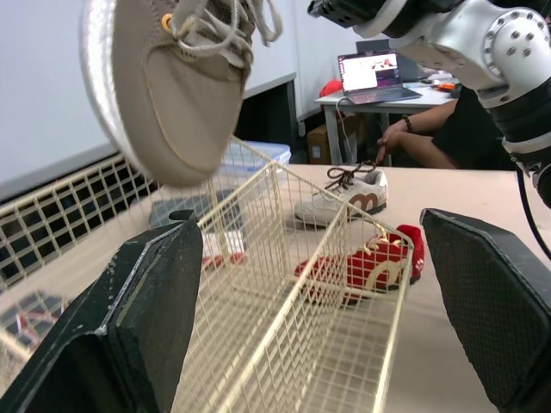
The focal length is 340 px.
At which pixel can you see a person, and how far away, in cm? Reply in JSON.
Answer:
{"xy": [430, 138], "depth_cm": 97.2}

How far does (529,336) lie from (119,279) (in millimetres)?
75

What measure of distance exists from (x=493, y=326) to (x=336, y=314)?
324 mm

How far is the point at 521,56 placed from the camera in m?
0.237

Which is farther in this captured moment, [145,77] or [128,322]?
[145,77]

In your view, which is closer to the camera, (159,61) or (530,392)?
(530,392)

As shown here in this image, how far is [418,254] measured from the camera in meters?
0.407

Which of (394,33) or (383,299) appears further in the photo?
(383,299)

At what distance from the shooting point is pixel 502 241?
6.9 centimetres

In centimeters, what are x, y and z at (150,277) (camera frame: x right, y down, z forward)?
(-2.5, 1.4, 6.5)

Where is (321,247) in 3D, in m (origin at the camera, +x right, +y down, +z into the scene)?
(0.032, 0.031, 0.249)

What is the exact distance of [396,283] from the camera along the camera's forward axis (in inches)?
15.57

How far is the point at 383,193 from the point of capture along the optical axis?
1.867 ft

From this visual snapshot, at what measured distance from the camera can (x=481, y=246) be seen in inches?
2.74

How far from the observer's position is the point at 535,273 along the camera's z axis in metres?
0.062

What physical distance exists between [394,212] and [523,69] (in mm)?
351

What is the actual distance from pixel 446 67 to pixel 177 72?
0.212 metres

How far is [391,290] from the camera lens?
402 millimetres
